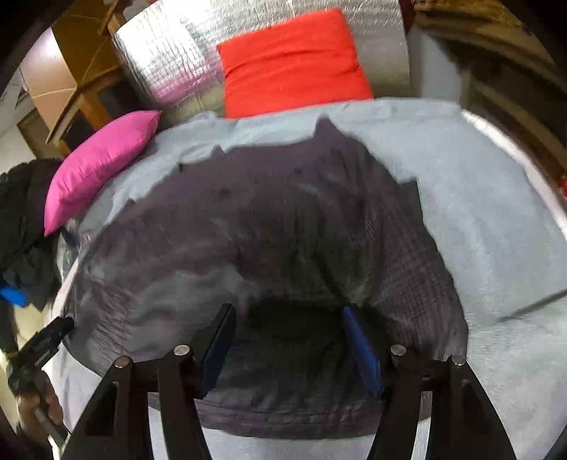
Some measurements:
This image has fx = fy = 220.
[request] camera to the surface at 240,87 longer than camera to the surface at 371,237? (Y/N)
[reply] Y
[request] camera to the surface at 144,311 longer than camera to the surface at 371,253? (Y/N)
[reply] Y
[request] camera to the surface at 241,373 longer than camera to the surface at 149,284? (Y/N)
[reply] N
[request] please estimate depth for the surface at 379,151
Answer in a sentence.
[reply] The range from the camera to the surface at 379,151 is 25.7 centimetres.
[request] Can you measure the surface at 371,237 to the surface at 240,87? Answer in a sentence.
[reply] The actual distance between the surface at 371,237 and the surface at 240,87 is close to 58.0 centimetres.
